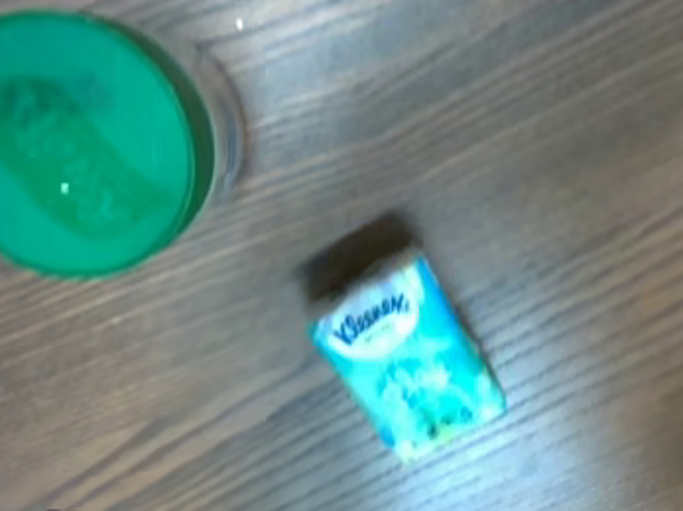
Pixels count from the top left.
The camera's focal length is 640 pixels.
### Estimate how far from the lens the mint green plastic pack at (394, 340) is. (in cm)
23.9 cm or so.

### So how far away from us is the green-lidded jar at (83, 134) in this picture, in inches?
Roughly 6.1 in.

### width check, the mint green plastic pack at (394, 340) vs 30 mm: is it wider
yep

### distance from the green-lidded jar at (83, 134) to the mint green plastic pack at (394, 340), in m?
My estimate is 0.125 m.

